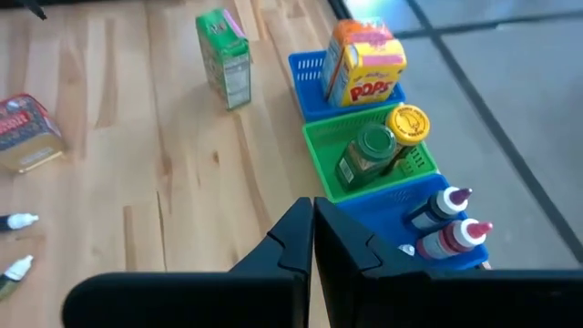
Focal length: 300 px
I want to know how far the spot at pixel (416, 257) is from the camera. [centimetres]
38.1 centimetres.
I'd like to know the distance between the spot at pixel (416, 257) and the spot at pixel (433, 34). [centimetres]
184.8 centimetres.
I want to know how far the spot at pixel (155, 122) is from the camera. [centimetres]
44.0 centimetres.
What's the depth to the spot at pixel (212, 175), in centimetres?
41.2 centimetres.
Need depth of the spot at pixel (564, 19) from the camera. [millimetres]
1994 millimetres.
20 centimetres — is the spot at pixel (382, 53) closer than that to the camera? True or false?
False.
